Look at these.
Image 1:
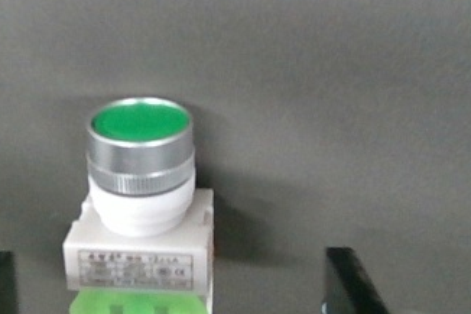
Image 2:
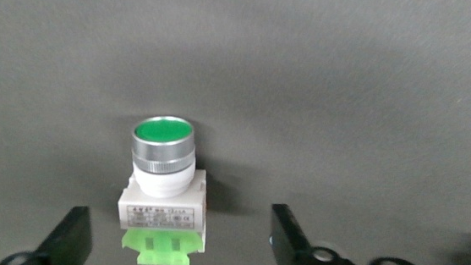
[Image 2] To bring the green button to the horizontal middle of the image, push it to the right.
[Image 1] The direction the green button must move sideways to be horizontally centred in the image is right.
